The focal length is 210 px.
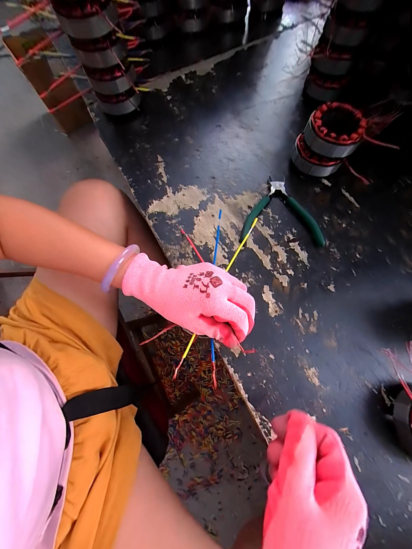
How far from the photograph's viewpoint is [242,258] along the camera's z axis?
0.33 metres

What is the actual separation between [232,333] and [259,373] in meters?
0.09

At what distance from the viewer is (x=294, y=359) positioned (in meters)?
0.28

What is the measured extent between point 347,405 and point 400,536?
0.411ft

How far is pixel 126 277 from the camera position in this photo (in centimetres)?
23.0

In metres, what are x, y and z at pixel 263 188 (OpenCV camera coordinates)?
(0.102, -0.155, 0.373)

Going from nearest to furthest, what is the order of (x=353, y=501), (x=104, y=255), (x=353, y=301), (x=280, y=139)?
(x=353, y=501) → (x=104, y=255) → (x=353, y=301) → (x=280, y=139)

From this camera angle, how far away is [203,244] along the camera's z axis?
0.34 metres

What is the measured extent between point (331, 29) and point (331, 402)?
57.0 cm

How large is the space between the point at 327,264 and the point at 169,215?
269 mm

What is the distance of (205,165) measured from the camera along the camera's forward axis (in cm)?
39.1

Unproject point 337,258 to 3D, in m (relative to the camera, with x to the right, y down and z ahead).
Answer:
(0.207, -0.025, 0.328)

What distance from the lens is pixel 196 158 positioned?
0.40m

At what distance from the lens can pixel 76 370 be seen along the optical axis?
0.31m

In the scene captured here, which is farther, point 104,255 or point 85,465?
point 85,465

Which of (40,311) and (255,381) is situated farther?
(40,311)

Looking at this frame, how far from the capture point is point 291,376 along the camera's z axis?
275mm

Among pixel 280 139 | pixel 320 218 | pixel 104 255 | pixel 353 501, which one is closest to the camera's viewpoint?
pixel 353 501

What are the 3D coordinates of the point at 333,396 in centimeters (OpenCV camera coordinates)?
(16.4, 15.6, 26.7)

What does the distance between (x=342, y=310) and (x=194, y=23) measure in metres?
0.70

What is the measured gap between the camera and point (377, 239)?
1.102 feet

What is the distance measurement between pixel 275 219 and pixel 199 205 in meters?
0.13

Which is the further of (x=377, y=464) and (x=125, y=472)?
(x=125, y=472)
